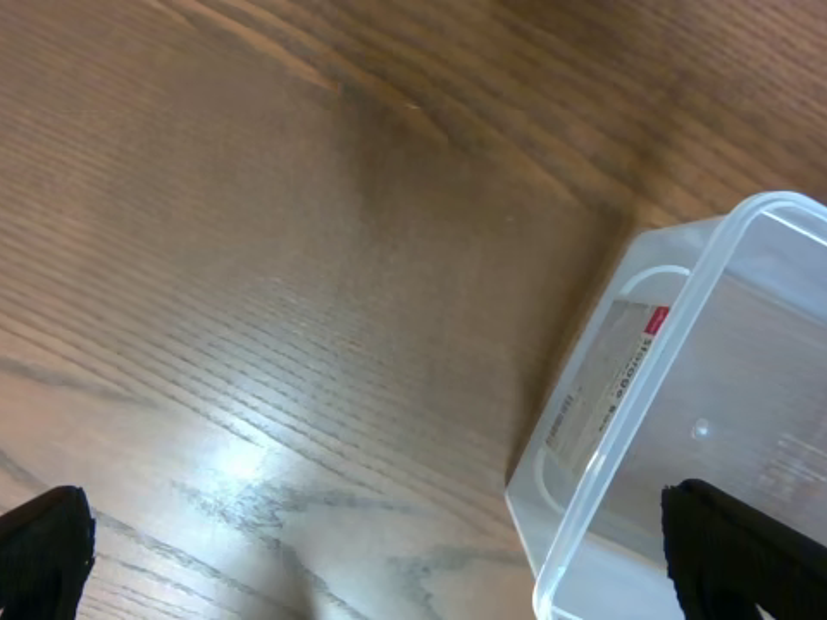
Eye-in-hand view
- Determine whether the container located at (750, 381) is within 5 inches of the end-effector fingertips.
(A) No
(B) Yes
- A
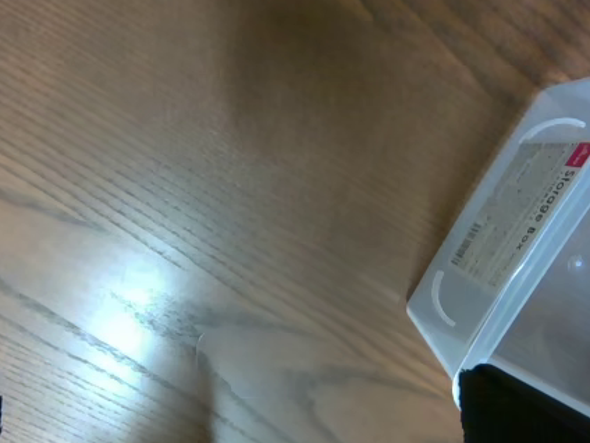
- Determine whether the container located at (568, 231) is within 3 inches of the end-effector fingertips.
(A) No
(B) Yes
- A
